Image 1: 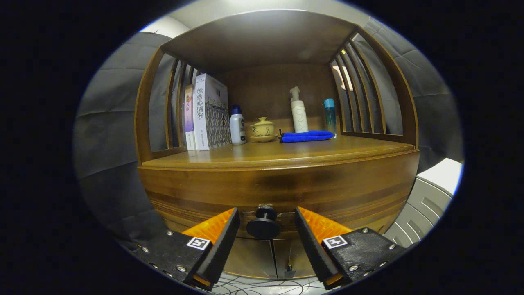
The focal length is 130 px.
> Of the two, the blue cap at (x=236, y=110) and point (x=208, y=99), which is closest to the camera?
Point (x=208, y=99)
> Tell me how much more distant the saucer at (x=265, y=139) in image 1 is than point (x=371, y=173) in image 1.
23.7 centimeters
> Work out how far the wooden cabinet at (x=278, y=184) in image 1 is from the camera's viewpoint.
15.6 centimeters
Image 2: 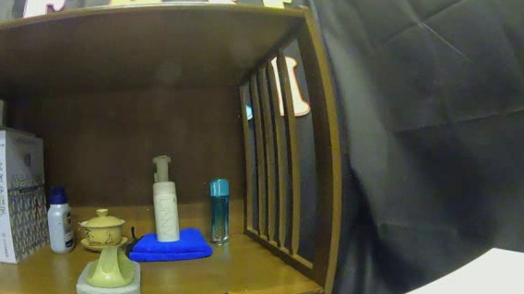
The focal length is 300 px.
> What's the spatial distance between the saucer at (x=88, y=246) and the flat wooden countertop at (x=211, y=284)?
25.2 centimeters
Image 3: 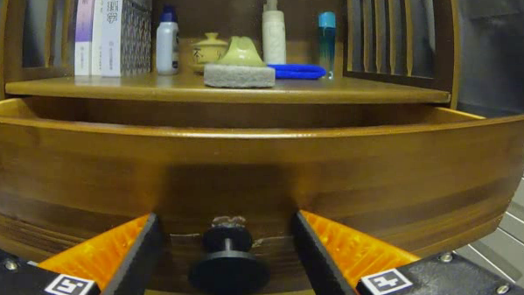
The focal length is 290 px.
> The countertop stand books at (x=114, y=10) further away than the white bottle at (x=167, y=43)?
No
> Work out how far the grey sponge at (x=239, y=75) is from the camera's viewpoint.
26.5 centimeters
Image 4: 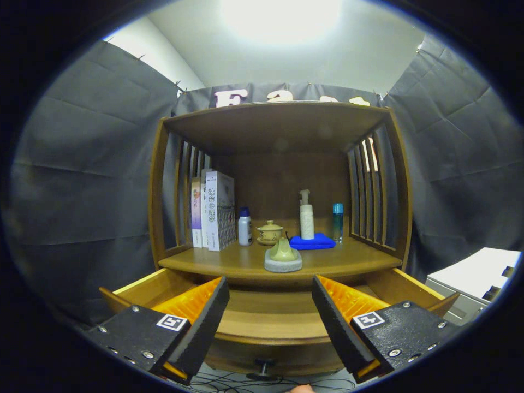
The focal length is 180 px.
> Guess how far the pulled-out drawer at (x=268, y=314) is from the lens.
29.1 centimeters
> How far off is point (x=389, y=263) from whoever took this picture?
27.1 centimeters
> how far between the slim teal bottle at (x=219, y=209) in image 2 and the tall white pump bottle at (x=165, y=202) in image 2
10.2 centimeters
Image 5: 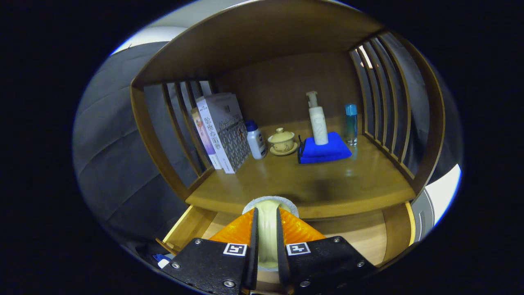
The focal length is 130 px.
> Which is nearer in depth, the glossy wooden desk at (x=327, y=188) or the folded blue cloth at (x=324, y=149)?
The glossy wooden desk
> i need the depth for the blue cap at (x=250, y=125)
37.6 centimeters
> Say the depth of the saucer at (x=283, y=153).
39.0 centimeters
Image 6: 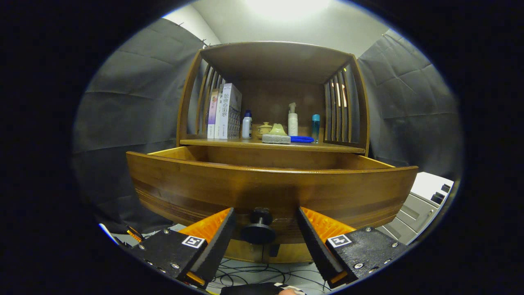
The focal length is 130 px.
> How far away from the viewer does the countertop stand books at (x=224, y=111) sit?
45.0 centimeters
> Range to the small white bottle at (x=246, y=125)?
52.4 centimeters
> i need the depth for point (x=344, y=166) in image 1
14.5 centimeters
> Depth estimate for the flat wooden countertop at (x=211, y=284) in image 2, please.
34.2 centimeters
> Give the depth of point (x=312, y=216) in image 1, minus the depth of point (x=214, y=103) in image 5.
-19.5 centimeters
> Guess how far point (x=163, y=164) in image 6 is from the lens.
14.4 centimeters
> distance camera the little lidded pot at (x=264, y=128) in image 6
52.9 centimeters
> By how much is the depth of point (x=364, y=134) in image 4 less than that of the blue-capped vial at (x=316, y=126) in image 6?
11.5 centimeters
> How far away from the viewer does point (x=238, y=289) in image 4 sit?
40.8 centimeters
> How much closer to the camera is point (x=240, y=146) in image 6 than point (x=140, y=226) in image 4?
47.6 centimeters
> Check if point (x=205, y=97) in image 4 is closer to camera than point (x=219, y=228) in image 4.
No
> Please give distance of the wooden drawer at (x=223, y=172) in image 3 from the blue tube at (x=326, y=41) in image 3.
44.8 centimeters
